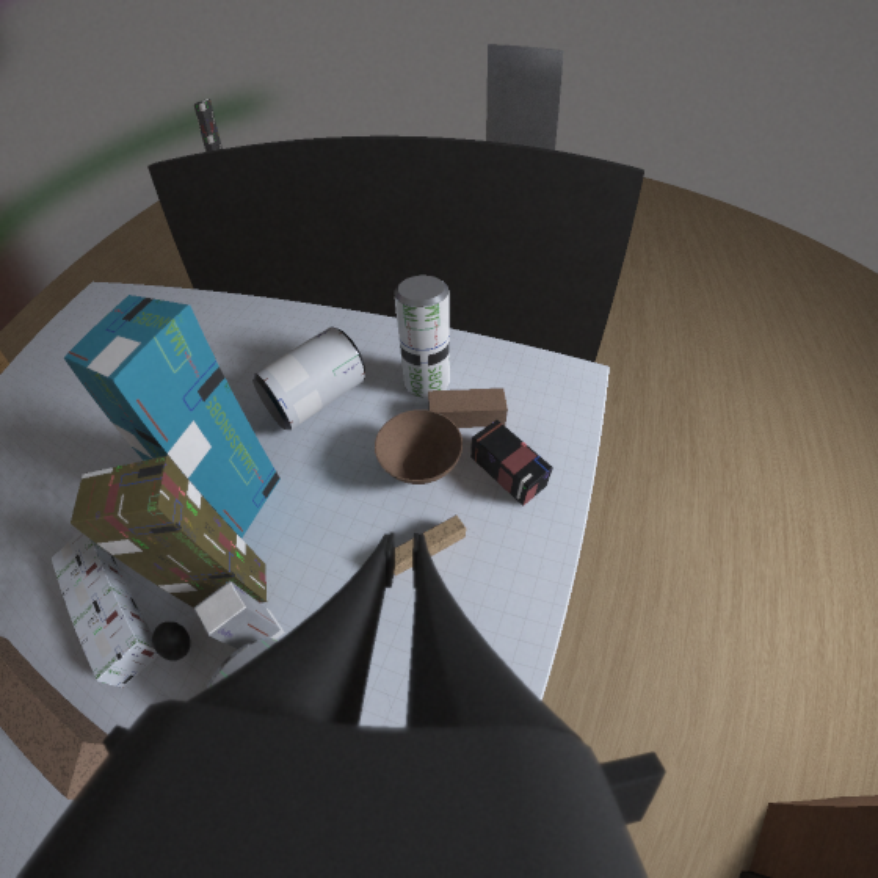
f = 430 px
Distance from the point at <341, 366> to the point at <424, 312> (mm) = 113
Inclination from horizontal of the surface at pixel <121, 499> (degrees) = 0
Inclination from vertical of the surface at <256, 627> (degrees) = 0
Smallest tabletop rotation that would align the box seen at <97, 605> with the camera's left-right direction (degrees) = 43
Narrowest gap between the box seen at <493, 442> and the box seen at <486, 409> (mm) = 18
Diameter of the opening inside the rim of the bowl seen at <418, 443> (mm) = 80
